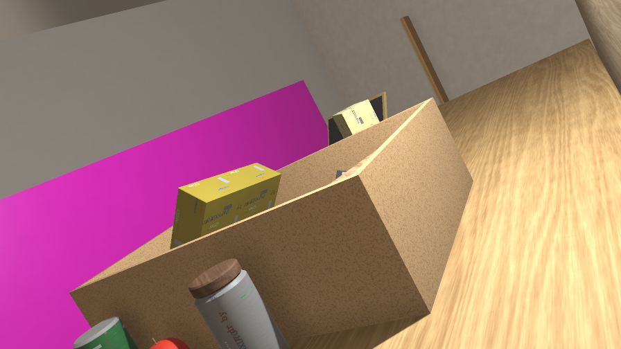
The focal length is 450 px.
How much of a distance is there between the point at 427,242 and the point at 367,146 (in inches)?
13.90

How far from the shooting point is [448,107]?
181.7cm

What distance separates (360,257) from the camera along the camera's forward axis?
1.621 feet

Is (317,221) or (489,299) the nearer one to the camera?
(489,299)

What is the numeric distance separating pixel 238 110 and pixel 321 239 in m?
1.393

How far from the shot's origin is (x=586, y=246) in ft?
1.487

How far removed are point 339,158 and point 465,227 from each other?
325 mm

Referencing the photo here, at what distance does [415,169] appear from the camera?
59.7 cm

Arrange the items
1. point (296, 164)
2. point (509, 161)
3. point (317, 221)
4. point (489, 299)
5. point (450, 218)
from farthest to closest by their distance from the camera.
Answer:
1. point (296, 164)
2. point (509, 161)
3. point (450, 218)
4. point (317, 221)
5. point (489, 299)

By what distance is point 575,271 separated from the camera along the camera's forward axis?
42.4cm

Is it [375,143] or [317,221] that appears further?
[375,143]

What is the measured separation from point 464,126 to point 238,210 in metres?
0.815

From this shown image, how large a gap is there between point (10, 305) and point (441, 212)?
956mm

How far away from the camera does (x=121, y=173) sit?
1.319 m

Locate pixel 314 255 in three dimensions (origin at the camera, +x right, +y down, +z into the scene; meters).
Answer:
(0.004, 0.094, 0.520)

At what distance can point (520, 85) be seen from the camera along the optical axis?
4.862 feet

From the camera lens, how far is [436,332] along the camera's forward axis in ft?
1.459

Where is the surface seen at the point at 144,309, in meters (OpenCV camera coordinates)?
(-0.258, 0.210, 0.699)

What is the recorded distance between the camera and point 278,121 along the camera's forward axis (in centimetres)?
201.9

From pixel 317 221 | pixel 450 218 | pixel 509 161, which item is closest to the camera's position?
pixel 317 221

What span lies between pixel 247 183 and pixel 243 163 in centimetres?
97.5

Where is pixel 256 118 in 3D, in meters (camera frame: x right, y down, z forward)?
(-0.230, -0.239, 1.899)
